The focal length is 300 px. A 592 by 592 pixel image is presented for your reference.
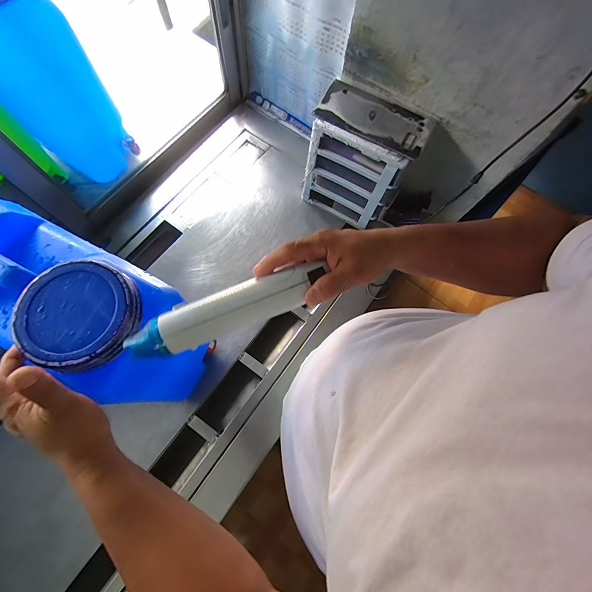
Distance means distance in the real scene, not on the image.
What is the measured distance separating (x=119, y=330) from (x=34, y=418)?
97 millimetres

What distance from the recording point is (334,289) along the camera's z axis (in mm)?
304

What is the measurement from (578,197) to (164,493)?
1735mm

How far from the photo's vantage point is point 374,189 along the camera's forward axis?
693mm

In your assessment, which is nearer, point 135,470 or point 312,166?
point 135,470

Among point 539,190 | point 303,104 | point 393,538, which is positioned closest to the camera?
point 393,538

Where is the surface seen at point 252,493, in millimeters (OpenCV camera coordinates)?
(-164, 743, 1144)

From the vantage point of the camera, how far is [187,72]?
1153mm

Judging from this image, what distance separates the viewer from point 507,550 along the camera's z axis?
0.468 ft

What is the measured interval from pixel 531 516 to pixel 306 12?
2.871ft

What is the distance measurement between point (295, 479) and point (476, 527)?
22.8cm

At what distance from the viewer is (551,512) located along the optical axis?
14.2 cm

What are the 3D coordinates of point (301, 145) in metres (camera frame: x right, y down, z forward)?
(0.017, -0.446, 0.899)

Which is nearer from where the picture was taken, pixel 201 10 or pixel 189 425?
pixel 189 425

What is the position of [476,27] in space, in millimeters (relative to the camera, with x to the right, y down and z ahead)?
(286, -424, 482)

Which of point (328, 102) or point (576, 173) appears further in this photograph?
point (576, 173)

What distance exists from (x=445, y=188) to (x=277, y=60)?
54.2 cm

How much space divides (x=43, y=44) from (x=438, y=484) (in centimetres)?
86.4

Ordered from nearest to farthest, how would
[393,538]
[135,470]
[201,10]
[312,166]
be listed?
1. [393,538]
2. [135,470]
3. [312,166]
4. [201,10]

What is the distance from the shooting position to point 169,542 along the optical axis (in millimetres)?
265

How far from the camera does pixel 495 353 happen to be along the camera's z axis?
0.218 m

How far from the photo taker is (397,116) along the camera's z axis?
0.637 meters

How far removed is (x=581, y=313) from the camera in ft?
0.640
